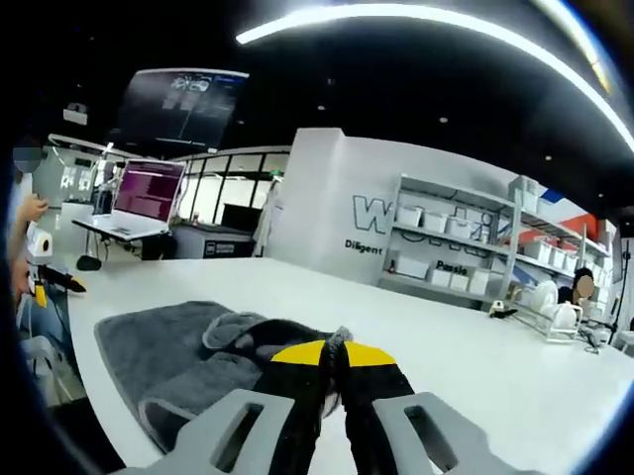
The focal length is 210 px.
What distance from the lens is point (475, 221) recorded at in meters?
2.370

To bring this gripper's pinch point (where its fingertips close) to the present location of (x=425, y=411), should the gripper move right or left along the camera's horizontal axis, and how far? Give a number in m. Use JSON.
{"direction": "right", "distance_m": 0.022}

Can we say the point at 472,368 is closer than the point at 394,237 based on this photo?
Yes

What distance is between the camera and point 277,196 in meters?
2.904

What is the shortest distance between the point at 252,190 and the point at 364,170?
7.851 ft

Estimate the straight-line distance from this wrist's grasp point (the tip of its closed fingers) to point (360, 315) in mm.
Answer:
542

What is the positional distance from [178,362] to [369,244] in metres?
2.727

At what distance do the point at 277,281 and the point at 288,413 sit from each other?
0.803 m

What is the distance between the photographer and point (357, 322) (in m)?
0.572

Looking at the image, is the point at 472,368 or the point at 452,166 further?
the point at 452,166

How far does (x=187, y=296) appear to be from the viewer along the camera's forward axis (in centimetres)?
43.9

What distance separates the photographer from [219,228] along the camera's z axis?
2.796 metres

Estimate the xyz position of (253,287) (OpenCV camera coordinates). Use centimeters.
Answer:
(-25.7, 13.7, 67.2)

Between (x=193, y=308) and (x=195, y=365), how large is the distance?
0.683 ft

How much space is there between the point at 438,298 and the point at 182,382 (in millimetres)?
2820

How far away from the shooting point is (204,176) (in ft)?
14.808

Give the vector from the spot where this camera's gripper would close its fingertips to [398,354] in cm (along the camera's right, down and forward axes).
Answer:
(14.6, 18.6, 27.9)

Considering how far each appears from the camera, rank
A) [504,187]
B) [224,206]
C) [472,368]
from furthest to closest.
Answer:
[224,206] > [504,187] > [472,368]

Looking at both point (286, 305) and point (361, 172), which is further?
point (361, 172)

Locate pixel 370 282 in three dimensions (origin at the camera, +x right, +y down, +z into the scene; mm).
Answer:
(579, 481, 2798)

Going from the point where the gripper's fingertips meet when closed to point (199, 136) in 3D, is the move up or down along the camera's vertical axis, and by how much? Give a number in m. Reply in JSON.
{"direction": "up", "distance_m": 0.447}

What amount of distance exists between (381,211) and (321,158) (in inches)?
44.90

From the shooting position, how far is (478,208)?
234.8 centimetres

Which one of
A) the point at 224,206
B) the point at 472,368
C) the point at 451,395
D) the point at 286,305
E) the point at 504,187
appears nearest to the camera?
the point at 451,395

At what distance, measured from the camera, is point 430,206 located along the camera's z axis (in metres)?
2.568

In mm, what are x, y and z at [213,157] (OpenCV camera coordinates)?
(-2955, -2305, 4435)

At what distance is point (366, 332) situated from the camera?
50.7cm
